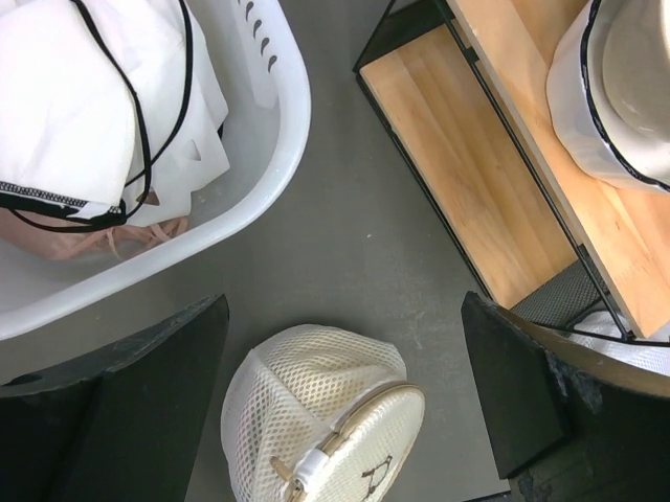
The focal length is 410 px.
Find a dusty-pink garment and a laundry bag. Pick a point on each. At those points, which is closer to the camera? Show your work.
Dusty-pink garment: at (43, 243), depth ≈ 31.1 cm
Laundry bag: at (321, 417), depth ≈ 28.2 cm
Comparison: 28.2 < 31.1
Answer: laundry bag
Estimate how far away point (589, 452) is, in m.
0.07
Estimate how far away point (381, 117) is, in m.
0.41
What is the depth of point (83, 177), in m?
0.29
